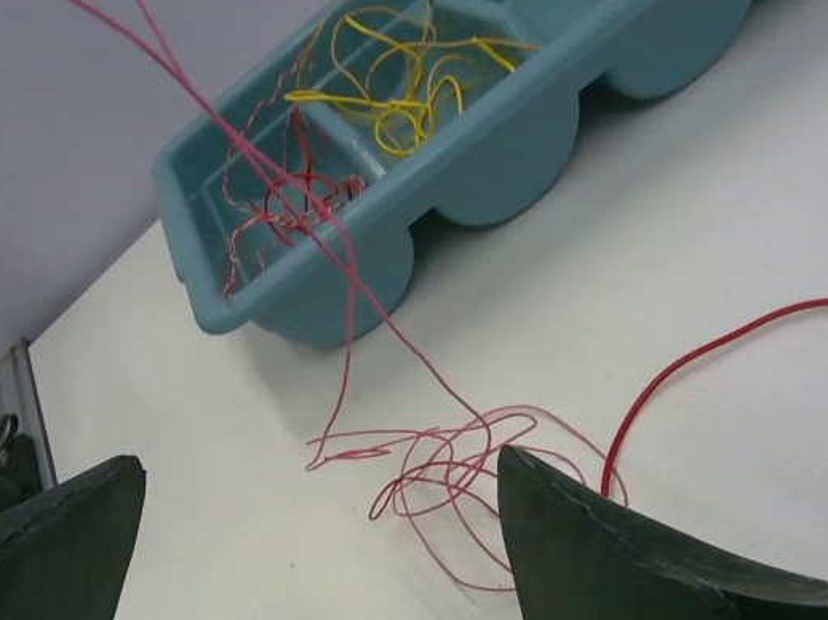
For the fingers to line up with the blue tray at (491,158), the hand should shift 0.09 m right.
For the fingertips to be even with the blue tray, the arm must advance 0.23 m.
